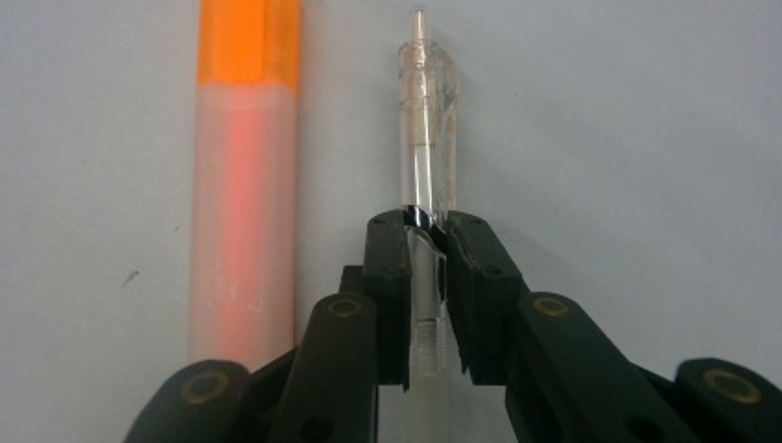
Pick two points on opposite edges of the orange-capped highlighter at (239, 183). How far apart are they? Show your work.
Physical span ≈ 2.6 cm
Opposite edges: (194, 183), (293, 185)
Span in the image = √((293 - 194)² + (185 - 183)²) = 99 px
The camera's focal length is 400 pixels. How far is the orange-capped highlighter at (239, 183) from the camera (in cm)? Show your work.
Distance from the camera = focal length × physical span / span in the image = 400 × 2.6 / 99 = 10.5 cm
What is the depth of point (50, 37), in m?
0.120
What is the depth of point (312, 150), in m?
0.118
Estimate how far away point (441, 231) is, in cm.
9.2
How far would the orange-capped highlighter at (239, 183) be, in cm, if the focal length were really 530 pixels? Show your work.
Distance from the camera = focal length × physical span / span in the image = 530 × 2.6 / 99 = 13.9 cm
